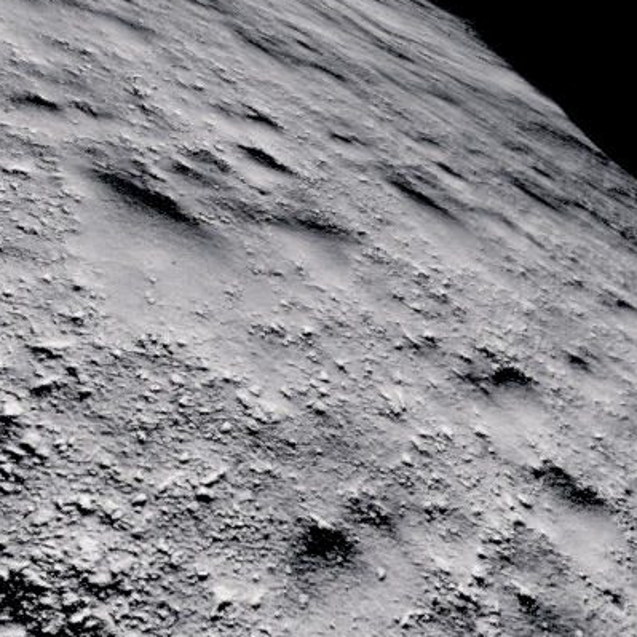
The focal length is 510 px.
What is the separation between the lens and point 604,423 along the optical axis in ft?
16.8

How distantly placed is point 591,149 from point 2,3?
1543 centimetres

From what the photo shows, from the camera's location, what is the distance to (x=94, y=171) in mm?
3857

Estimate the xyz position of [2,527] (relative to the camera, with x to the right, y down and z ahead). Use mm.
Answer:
(-1281, 842, 2012)

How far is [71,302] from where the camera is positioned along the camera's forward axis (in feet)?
9.54

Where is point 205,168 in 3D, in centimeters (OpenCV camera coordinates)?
(-109, -145, 474)

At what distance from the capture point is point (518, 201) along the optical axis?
9222 millimetres

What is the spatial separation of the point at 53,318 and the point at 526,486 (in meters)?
3.39

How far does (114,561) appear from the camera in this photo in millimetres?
2156

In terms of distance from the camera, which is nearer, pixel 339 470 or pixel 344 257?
pixel 339 470

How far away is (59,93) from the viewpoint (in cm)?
437

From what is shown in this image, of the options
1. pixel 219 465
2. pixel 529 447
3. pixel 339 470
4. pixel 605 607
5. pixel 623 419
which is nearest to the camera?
pixel 219 465

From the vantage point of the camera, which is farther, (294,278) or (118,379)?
(294,278)

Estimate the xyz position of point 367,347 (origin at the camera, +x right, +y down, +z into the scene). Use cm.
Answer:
(37, 21, 409)

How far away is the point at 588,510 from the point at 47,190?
15.0 feet

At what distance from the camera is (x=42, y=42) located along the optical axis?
15.9ft

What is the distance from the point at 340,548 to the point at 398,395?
1.36 m

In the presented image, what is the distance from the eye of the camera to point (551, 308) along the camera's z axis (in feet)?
21.3

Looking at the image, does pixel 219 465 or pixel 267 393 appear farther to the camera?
pixel 267 393

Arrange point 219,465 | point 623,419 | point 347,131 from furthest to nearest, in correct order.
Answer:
point 347,131 > point 623,419 > point 219,465

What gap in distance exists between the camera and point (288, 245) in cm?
454

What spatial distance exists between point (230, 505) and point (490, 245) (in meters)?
5.57

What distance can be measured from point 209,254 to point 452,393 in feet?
7.27
